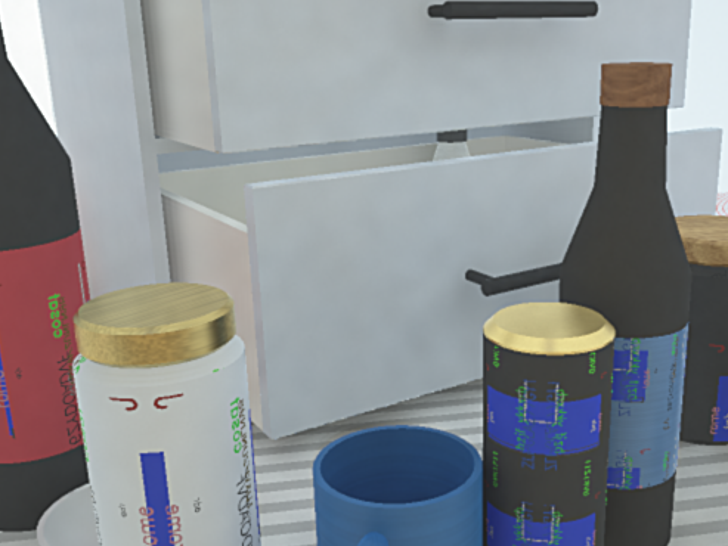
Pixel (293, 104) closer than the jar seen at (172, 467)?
No
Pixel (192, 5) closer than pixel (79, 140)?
Yes
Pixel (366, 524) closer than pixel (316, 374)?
Yes
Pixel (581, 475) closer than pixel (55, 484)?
Yes
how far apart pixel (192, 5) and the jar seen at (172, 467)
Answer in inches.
12.0
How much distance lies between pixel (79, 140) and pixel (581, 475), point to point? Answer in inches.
21.7
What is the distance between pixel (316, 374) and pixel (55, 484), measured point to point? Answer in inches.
6.2
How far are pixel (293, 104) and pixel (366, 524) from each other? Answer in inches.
11.2
